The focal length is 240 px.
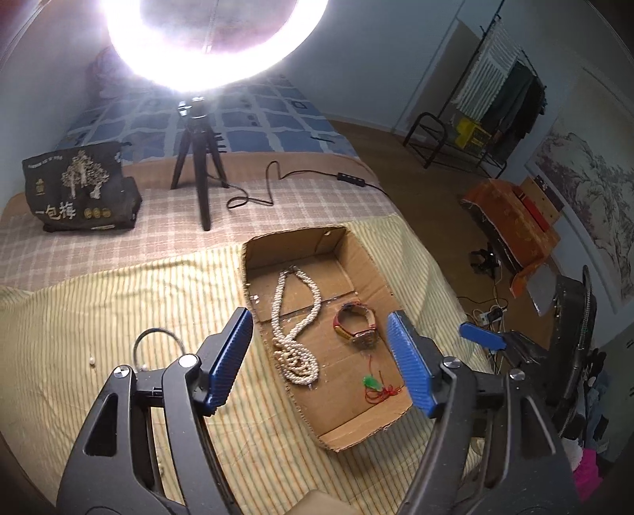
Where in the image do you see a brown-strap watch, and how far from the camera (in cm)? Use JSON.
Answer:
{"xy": [357, 325], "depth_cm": 33.7}

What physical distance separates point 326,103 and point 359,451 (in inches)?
76.34

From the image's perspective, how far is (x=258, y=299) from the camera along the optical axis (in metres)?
0.310

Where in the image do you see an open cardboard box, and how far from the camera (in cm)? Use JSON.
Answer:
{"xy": [357, 246], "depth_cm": 35.8}

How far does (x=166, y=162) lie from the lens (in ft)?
1.400

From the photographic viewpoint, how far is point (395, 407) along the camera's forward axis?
0.241 metres

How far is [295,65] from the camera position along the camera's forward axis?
127.9 centimetres

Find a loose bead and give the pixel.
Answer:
(92,361)

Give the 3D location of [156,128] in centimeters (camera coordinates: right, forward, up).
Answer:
(-45.0, 51.5, 33.9)

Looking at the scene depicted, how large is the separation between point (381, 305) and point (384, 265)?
11.1 cm

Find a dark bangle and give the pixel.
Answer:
(157, 343)

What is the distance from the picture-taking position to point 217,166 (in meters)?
0.387

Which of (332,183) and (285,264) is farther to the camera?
(332,183)

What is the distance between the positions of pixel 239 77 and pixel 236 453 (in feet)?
1.476

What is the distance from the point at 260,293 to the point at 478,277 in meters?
1.205

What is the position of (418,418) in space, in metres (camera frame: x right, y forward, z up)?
(0.146, 0.268, -0.244)

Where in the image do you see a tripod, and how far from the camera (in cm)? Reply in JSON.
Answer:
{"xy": [198, 174], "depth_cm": 32.3}

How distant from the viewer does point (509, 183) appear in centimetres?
149.8

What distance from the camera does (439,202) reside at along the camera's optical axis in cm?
144.1

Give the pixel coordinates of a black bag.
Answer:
(79, 190)

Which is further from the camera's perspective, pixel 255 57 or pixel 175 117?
pixel 175 117

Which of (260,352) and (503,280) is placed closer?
(260,352)

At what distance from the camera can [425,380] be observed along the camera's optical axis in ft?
0.226
